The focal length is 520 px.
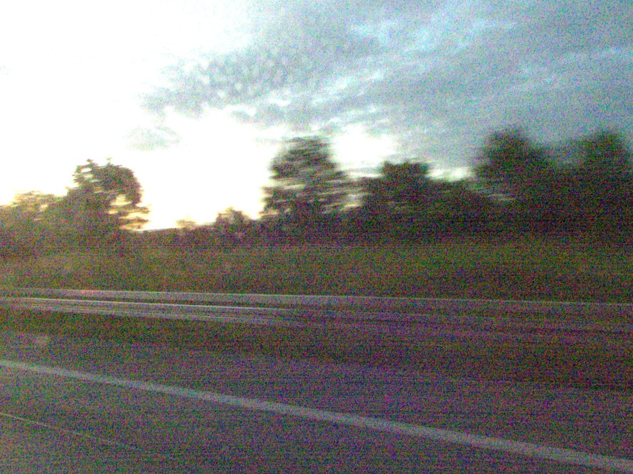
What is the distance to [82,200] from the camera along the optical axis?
4855 cm

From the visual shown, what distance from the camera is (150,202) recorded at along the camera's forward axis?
5228cm

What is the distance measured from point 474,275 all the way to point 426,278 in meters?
1.18

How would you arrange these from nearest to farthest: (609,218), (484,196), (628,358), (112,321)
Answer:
(628,358), (112,321), (609,218), (484,196)

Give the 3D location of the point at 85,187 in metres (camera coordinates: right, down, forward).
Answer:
(-22.30, -4.55, 49.72)

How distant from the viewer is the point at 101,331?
452 inches

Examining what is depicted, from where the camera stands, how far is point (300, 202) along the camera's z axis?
25.6 m

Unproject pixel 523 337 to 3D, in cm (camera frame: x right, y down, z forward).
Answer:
(283, 133, 712)

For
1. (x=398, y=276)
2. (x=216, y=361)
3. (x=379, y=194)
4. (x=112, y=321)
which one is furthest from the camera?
(x=379, y=194)

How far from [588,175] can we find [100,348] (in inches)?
1373

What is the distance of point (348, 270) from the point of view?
14.3 meters

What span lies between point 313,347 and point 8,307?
1032 cm

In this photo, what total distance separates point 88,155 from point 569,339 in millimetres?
53965

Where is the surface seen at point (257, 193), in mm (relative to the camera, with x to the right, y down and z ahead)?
(-3183, -2212, 27847)

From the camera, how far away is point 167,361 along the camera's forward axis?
8.20 meters

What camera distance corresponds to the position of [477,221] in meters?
42.2

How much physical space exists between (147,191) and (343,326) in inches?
2010

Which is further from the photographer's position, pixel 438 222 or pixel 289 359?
pixel 438 222

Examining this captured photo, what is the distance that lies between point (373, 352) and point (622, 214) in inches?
1248

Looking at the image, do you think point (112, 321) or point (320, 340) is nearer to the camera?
point (320, 340)

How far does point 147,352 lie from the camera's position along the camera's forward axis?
9.05 m

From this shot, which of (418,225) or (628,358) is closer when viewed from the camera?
(628,358)

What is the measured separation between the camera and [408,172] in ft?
162
